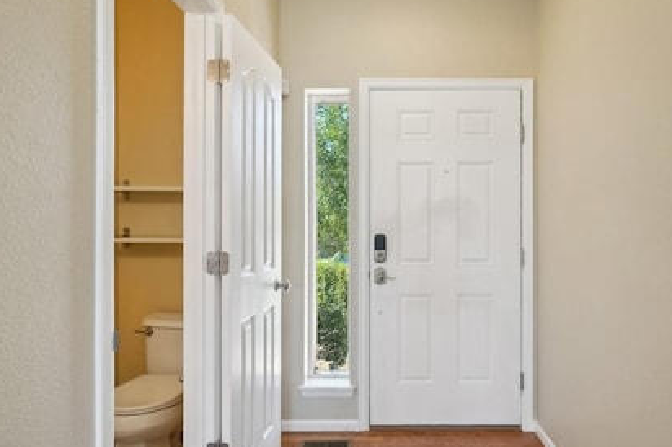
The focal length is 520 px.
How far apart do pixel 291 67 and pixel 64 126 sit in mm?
2083

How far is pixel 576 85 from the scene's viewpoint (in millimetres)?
2240

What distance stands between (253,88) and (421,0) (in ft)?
4.27

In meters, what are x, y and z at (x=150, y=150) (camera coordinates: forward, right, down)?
(3.02, -0.99, -0.39)

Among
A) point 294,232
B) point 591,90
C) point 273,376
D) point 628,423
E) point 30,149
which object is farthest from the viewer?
point 294,232

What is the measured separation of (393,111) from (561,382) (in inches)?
68.2

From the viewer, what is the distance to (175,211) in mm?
2983

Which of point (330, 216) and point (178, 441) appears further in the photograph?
point (330, 216)

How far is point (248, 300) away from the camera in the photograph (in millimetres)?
2247

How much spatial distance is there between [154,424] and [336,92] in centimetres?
196

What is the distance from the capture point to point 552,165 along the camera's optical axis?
2609 mm

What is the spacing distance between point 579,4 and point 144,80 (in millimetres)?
2265

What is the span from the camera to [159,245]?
299 cm

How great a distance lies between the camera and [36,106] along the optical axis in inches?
43.2

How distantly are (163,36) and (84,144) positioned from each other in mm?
1987

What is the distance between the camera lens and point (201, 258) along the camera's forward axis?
6.59 ft

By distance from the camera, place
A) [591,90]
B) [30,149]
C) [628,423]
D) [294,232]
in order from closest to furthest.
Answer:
[30,149] < [628,423] < [591,90] < [294,232]

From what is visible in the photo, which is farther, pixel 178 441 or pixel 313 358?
pixel 313 358

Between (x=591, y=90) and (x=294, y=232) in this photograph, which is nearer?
(x=591, y=90)

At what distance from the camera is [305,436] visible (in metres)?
2.99

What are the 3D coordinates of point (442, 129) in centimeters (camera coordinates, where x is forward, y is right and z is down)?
(297, 63, -55)

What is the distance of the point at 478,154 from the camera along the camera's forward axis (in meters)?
2.94

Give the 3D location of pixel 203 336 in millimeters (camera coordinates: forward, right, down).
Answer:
(2006, -480, 421)
